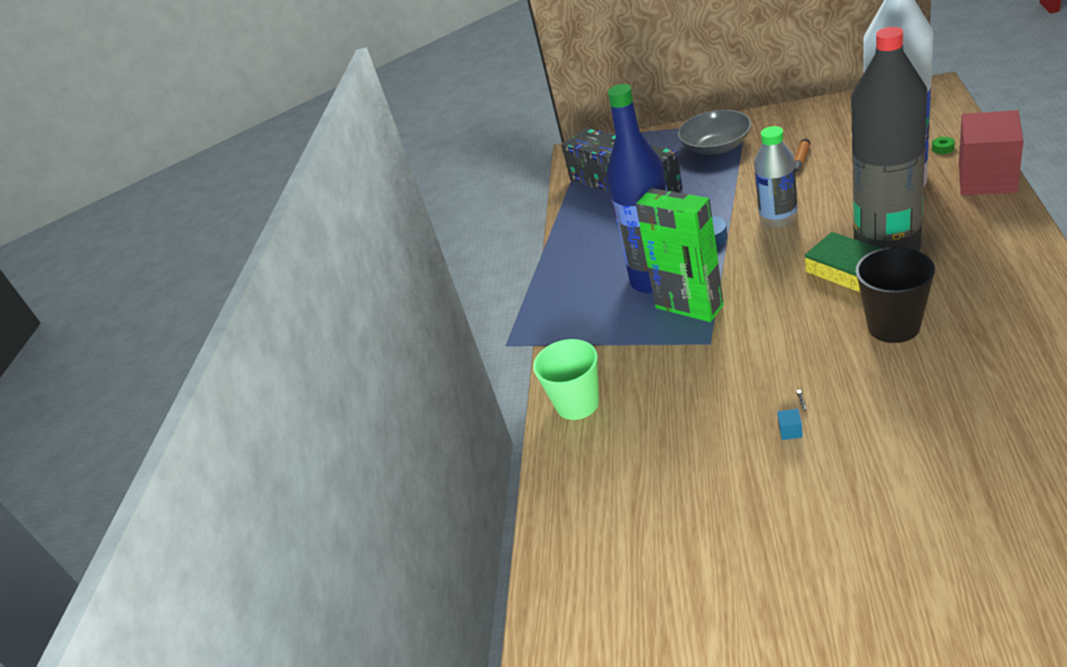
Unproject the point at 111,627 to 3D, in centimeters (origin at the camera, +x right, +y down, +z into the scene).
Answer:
(-36.7, 25.6, 78.7)

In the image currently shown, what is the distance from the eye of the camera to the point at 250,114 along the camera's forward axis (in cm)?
424.5

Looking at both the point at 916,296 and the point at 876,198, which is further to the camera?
the point at 876,198

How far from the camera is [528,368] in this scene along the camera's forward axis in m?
2.496

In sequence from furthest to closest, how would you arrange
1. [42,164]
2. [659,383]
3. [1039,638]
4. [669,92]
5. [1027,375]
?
[42,164] > [669,92] > [659,383] > [1027,375] > [1039,638]

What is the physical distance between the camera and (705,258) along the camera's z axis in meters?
1.167

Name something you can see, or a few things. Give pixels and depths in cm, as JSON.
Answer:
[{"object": "sponge", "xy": [838, 259], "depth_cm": 121.6}, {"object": "cup", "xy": [894, 307], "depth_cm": 107.1}]

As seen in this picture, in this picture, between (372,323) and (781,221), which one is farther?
(372,323)

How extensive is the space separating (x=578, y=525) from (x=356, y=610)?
424mm

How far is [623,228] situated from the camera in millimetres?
1249

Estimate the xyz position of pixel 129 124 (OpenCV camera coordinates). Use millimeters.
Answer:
(-1779, -920, 3985)

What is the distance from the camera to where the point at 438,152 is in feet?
11.868

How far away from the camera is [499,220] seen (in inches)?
122.66

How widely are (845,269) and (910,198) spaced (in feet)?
0.393

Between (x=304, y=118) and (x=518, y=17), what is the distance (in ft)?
3.936

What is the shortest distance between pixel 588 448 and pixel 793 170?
0.525 m

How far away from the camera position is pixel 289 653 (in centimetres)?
107.6

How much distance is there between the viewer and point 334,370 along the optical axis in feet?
4.290
